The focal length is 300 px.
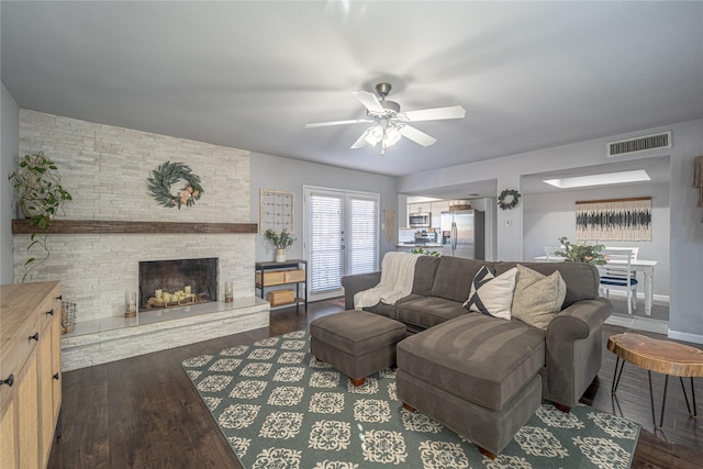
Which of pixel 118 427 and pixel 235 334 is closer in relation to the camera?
pixel 118 427

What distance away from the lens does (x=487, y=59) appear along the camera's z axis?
6.88 ft

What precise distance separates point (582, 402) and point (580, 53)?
8.14 feet

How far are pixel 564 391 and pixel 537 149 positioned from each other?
11.6ft

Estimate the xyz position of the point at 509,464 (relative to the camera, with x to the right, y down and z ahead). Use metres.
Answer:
(0.85, 1.24, 1.63)

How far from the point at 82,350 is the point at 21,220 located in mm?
1351

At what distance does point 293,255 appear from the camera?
506 centimetres

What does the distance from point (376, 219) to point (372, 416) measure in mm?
4595

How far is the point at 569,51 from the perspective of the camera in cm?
201

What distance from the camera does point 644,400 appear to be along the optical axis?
2219 millimetres

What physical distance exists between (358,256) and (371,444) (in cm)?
436

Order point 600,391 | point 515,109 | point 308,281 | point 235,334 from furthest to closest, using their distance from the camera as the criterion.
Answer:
point 308,281, point 235,334, point 515,109, point 600,391

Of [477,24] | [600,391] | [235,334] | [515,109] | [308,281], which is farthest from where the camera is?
[308,281]

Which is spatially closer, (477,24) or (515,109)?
(477,24)

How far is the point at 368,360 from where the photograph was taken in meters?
2.41

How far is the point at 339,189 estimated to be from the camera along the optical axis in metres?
5.68

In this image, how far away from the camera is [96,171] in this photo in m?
3.37

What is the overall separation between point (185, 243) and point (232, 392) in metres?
2.26

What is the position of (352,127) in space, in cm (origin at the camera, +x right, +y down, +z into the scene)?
(1, -122, 343)

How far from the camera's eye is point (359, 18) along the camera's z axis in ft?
5.59

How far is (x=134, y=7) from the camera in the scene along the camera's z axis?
5.33 ft

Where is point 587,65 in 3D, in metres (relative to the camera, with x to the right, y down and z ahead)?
(1.71, -1.23, 2.18)

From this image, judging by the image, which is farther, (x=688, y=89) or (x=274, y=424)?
(x=688, y=89)
